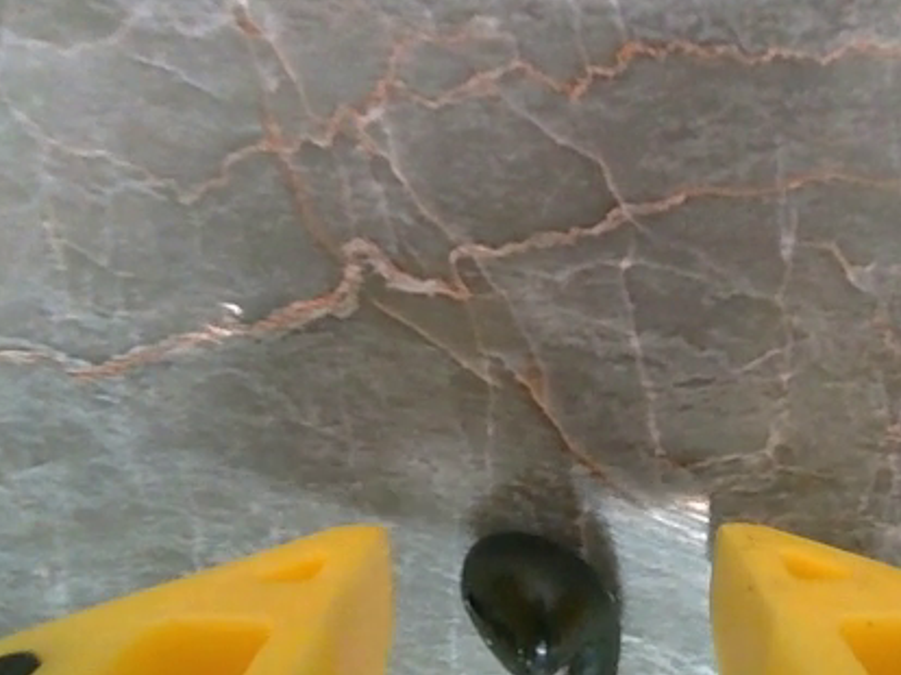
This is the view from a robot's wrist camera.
Input: What's the camera's distance to the black earbud near column 542, row 608? Roughly is fine.
Output: Roughly 9 cm.
